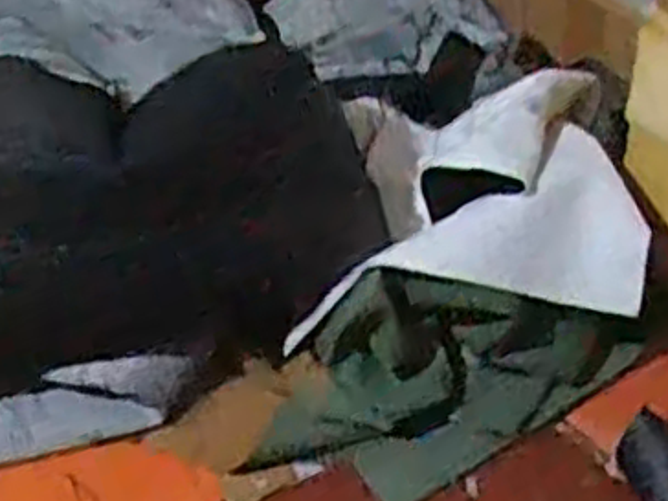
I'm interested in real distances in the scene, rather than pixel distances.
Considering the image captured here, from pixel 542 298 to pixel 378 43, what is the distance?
0.253m

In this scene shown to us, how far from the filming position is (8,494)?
0.829 meters

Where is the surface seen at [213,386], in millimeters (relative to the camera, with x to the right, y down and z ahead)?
(-90, 102, 858)

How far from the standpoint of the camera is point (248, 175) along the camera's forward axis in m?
0.829

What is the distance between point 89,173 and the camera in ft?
2.650

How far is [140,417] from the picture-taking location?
85.6cm

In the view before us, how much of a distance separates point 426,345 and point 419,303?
0.036 meters

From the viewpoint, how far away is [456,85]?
3.016 feet

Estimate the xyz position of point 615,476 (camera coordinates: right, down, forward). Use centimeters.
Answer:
(19.8, 15.8, 80.1)

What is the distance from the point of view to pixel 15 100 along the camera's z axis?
79.0 cm

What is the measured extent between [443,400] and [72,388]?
0.275m

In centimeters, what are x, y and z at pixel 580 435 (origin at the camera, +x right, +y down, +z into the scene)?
(18.1, 13.6, 84.1)

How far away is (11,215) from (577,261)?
39.9cm

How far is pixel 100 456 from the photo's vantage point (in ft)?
2.794

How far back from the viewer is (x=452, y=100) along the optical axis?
0.919m

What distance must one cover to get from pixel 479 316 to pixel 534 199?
0.092 meters

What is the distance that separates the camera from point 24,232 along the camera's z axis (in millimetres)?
819

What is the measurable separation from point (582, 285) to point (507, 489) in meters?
0.156
